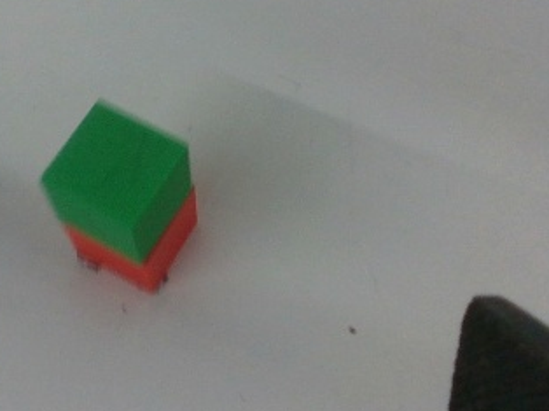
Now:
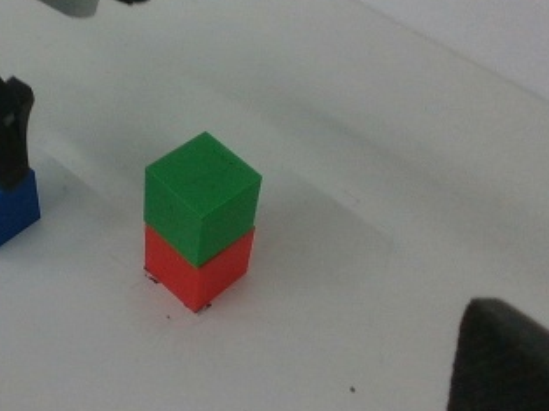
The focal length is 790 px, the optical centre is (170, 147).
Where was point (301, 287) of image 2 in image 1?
[263, 220]
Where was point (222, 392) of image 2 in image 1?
[209, 382]
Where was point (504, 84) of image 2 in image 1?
out of view
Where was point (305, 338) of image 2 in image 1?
[283, 283]
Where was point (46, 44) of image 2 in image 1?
out of view
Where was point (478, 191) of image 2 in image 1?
[431, 27]
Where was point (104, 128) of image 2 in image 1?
out of view
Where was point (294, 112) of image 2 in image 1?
out of view
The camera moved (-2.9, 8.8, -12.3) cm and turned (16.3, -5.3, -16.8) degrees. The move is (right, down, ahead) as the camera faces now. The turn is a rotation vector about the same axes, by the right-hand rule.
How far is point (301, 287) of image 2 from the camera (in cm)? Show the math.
Match in image 1: (263, 220)
Lens distortion: small
Without the rotation = (263, 220) rotated by (-16.3, 5.3, 16.8) degrees = (285, 497)
Disparity in y = 497 - 287 = 210 px
Pixels from centre = 497 - 147 = 350 px
Depth = (focal length · move down - pixels from centre · move ahead) / disparity = (790 · 8.8 - 350 · (-12.3)) / 210 = (6952 - (-4305)) / 210 = 11257 / 210 = 53.6 cm
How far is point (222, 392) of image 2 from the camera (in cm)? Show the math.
Match in image 1: (209, 382)
Lens distortion: small
Without the rotation = (209, 382) rotated by (-16.3, 5.3, 16.8) degrees = (177, 669)
Disparity in y = 669 - 392 = 277 px
Pixels from centre = 669 - 147 = 522 px
Depth = (focal length · move down - pixels from centre · move ahead) / disparity = (790 · 8.8 - 522 · (-12.3)) / 277 = (6952 - (-6420.6)) / 277 = 13372.6 / 277 = 48.3 cm
